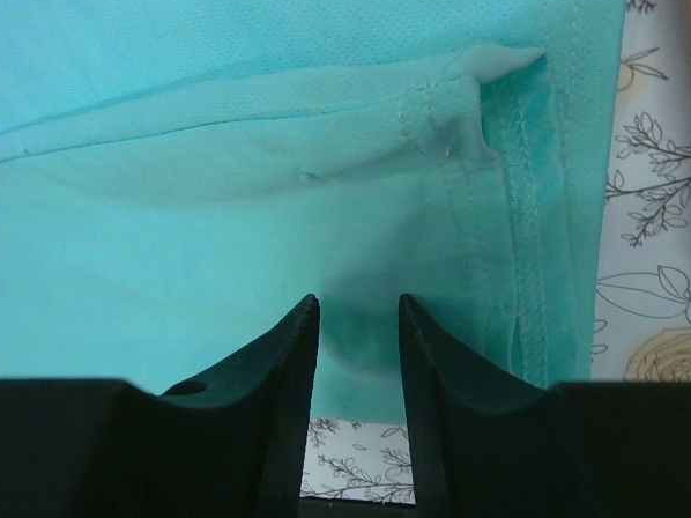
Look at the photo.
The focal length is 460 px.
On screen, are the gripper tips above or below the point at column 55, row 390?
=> The gripper tips appear above the point at column 55, row 390 in the image.
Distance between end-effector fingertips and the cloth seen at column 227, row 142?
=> Looks like 6.5cm.
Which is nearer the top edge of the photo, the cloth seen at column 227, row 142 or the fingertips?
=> The cloth seen at column 227, row 142 is closer to the top edge than the fingertips.
